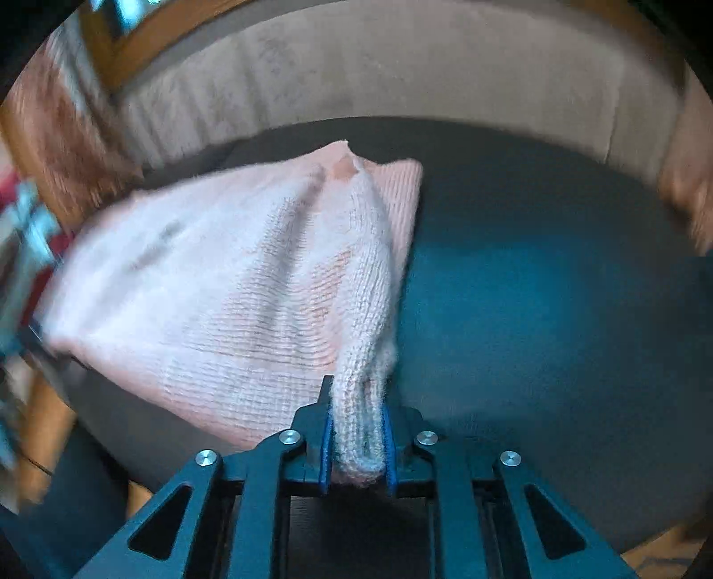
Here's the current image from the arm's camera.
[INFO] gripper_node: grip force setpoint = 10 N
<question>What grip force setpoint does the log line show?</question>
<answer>The log line shows a grip force setpoint of 10 N.</answer>
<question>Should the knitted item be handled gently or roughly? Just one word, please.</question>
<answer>Gently</answer>
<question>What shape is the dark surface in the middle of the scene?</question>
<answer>Round, with a curved edge</answer>
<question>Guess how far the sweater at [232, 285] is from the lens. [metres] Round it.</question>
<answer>0.15</answer>
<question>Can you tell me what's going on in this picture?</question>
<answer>A two-fingered gripper is pinching the edge of a pale pink knitted garment lying on a dark, rounded surface.</answer>
